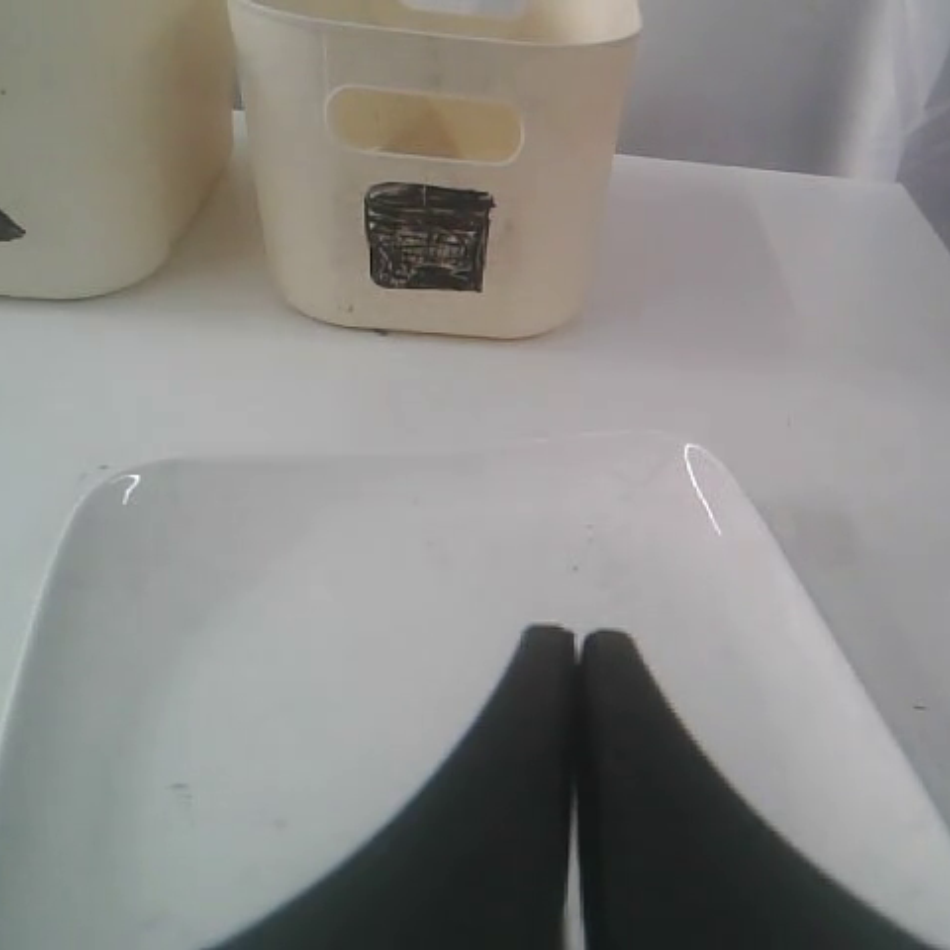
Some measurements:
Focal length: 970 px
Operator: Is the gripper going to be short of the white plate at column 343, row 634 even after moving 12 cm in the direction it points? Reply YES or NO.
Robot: YES
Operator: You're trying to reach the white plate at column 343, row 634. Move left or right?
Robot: left
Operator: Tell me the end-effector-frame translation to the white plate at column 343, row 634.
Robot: 7.8 cm to the left; 10.9 cm down; 19.2 cm forward
